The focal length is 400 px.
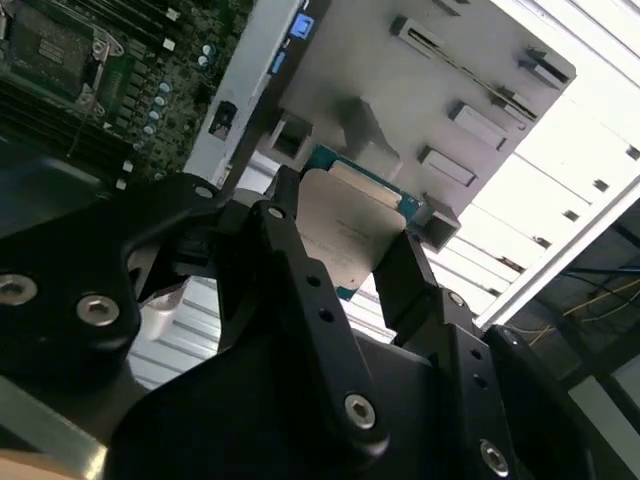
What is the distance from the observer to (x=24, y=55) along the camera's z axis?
12.61 inches

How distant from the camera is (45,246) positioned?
6.7cm

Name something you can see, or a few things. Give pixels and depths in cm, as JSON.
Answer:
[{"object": "cpu", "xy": [350, 235], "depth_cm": 14.7}]

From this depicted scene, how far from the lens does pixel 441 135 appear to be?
1.207ft

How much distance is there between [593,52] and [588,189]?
135 millimetres

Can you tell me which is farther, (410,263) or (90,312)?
(410,263)

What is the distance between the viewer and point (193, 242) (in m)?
0.102

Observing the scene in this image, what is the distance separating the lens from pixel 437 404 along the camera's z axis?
0.081 meters

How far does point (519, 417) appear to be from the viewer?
9.7 cm

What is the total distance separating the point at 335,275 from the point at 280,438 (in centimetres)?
9.6

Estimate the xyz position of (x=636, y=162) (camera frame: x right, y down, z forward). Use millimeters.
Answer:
(316, -75, 389)

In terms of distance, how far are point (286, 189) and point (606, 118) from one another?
382 millimetres

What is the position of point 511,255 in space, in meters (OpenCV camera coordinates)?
(0.218, 0.020, 0.444)

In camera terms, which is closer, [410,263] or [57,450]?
[57,450]

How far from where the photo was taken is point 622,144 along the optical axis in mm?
381

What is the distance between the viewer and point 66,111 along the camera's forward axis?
1.131 feet

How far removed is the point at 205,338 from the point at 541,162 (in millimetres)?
433

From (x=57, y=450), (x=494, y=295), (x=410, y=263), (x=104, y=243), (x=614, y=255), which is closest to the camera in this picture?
(x=57, y=450)
